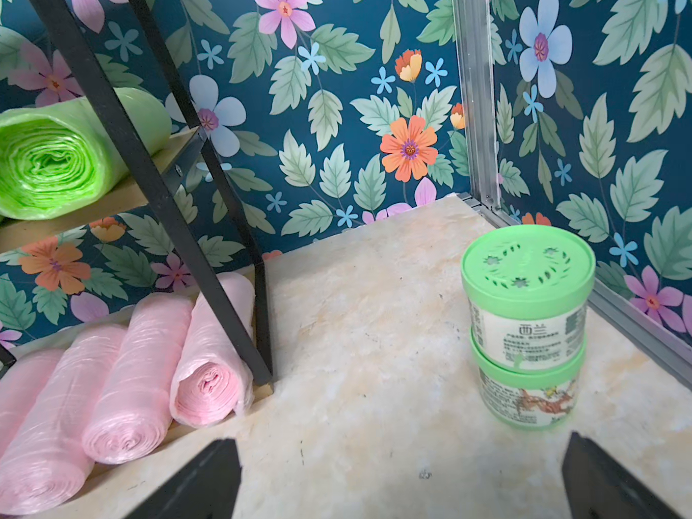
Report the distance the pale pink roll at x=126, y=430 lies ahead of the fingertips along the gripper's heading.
0.098 metres.

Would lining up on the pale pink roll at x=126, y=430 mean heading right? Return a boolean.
False

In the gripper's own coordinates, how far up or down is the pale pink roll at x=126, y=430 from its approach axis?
Down by 0.113 metres.

